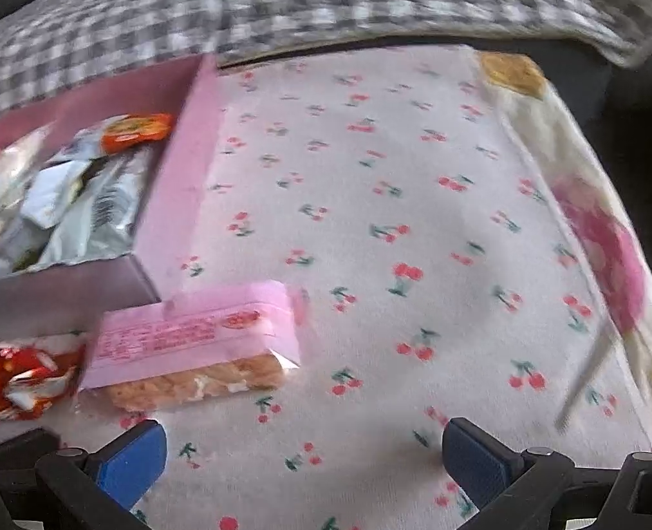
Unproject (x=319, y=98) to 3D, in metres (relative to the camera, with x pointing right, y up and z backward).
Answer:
(-0.004, 0.114, -0.314)

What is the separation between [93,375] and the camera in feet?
0.517

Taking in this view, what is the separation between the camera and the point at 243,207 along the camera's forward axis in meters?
0.248

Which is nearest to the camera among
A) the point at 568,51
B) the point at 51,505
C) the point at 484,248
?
the point at 51,505

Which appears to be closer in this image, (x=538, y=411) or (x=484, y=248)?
(x=538, y=411)

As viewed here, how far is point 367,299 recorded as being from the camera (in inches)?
7.71

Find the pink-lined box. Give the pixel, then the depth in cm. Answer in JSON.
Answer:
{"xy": [189, 174], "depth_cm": 24.0}

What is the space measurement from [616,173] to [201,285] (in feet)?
1.323

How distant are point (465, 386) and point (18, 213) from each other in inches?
8.03

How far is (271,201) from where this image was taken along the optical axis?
0.248 meters

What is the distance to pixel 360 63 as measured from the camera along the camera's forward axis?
0.328 metres

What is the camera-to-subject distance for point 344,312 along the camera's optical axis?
0.193 metres

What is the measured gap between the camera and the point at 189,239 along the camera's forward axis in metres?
0.233

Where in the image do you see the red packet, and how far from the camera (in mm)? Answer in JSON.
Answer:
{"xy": [9, 383], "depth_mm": 160}

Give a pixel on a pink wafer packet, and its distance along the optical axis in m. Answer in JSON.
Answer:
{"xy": [195, 354], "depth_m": 0.157}

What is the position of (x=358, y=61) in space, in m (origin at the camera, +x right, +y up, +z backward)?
(0.025, 0.149, -0.329)

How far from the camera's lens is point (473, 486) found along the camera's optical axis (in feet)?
0.337

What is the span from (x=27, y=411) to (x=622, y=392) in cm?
24.1

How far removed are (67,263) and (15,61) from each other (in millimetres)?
332
